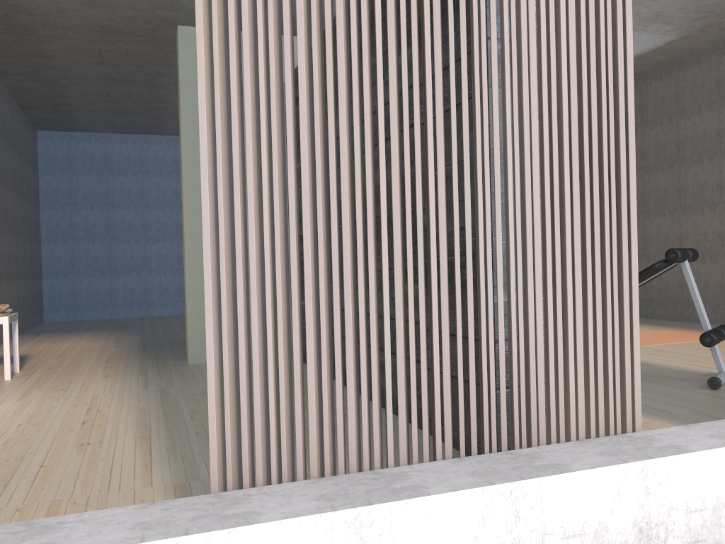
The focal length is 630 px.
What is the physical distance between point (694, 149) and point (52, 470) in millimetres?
6458

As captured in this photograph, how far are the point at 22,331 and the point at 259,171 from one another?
286 inches

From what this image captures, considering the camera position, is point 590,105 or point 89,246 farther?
point 89,246

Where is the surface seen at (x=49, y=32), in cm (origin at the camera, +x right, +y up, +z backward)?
(-268, 205, -538)

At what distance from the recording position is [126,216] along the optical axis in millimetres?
9460

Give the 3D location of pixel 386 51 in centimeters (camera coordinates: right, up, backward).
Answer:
(11, 102, -290)

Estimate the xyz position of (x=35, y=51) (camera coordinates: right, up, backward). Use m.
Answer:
(-3.03, 2.04, -5.82)

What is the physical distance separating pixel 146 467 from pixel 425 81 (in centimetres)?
168

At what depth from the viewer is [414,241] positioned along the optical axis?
105 inches

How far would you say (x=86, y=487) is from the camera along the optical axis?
207cm

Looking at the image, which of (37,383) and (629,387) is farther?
(37,383)

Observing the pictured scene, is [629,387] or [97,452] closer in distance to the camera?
[629,387]

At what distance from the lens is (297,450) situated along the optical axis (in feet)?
4.38

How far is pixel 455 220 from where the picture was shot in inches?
57.4

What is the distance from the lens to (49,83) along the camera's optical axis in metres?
6.83

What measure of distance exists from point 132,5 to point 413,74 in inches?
167

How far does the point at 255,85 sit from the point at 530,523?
107cm

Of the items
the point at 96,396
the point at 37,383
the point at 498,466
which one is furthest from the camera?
the point at 37,383

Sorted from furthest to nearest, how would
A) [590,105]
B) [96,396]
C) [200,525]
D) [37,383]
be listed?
[37,383], [96,396], [590,105], [200,525]

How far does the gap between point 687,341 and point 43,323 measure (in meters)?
8.08

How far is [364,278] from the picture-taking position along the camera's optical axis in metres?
1.40

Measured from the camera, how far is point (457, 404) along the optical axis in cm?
235

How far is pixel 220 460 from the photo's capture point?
1.29m
